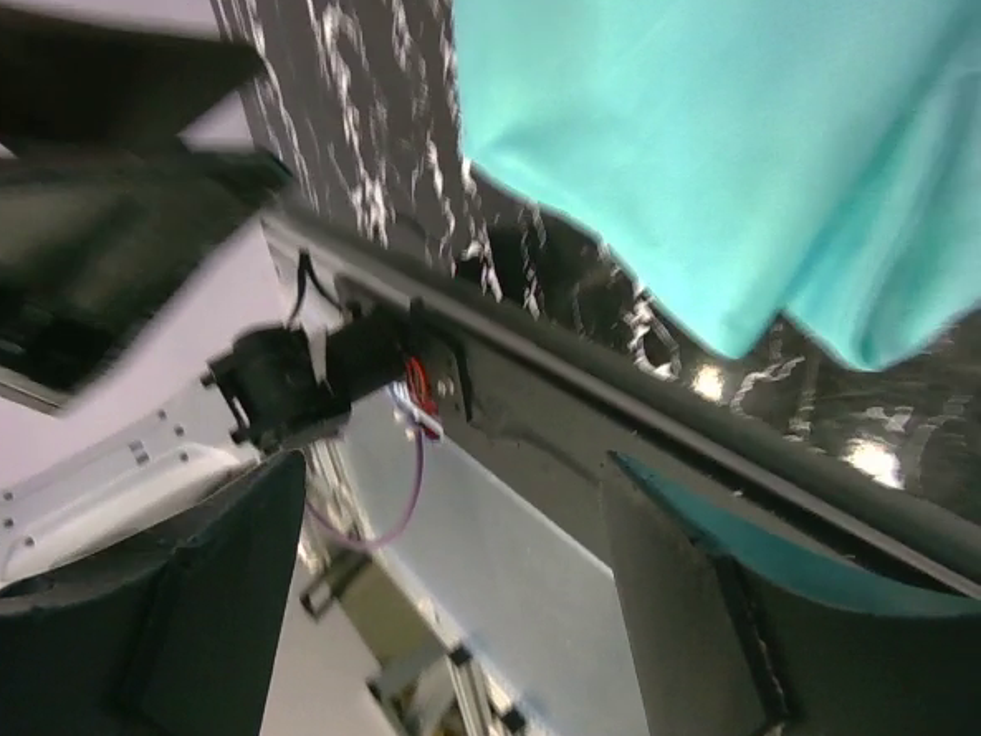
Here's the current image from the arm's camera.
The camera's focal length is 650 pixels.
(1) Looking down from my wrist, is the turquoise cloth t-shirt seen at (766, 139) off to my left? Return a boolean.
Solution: False
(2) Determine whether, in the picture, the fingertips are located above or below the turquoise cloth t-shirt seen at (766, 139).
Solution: Below
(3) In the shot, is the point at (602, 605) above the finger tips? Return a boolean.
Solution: False
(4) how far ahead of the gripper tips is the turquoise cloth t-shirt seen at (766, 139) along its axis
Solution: 9.7 cm
